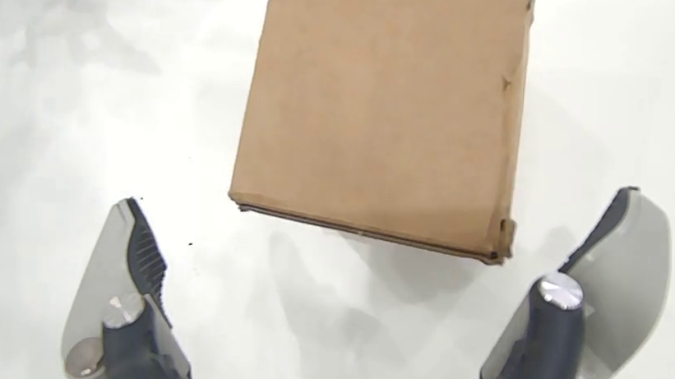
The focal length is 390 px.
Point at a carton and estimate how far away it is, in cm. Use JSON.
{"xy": [383, 103], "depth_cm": 11.5}
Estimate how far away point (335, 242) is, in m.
0.20
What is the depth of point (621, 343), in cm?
7.0
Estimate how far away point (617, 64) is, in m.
0.17
